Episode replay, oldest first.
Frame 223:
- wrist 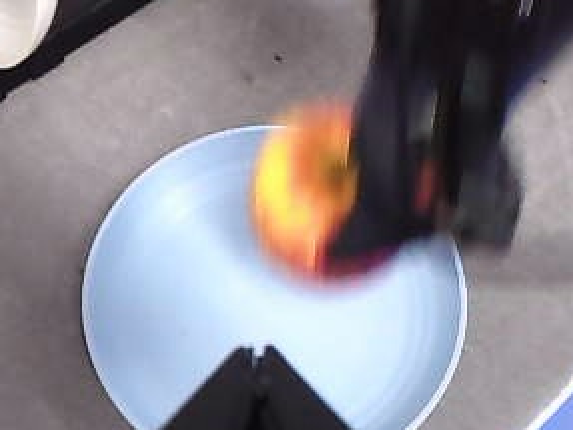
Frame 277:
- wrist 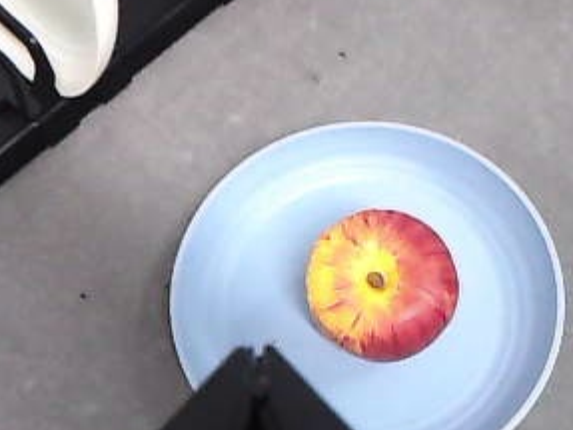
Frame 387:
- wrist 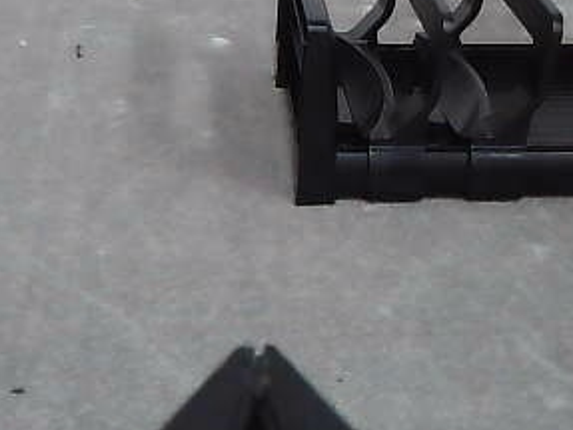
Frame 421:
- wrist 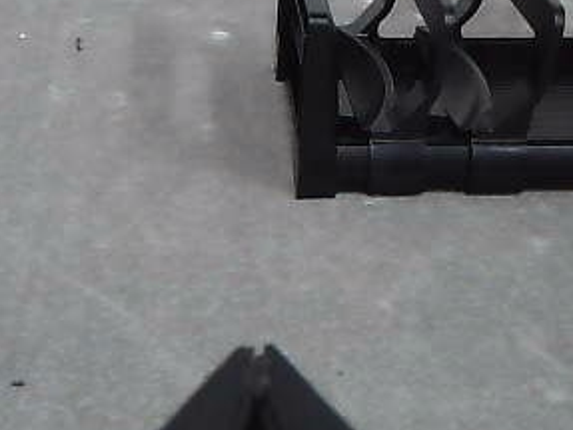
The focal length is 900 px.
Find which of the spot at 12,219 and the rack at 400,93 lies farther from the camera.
the rack at 400,93
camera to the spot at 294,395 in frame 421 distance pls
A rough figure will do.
0.11 meters
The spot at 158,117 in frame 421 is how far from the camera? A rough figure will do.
0.41 meters
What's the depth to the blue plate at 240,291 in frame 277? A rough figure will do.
0.49 meters
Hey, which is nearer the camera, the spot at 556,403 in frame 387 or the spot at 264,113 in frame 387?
the spot at 556,403 in frame 387
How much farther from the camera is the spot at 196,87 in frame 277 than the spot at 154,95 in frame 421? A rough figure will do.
0.13 meters
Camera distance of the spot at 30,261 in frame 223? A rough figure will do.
0.50 meters
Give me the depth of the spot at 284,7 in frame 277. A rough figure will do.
0.58 meters
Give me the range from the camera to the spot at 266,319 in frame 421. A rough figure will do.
0.31 meters
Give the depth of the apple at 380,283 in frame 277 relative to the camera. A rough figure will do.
0.46 meters
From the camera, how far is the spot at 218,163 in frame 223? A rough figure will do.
0.52 meters
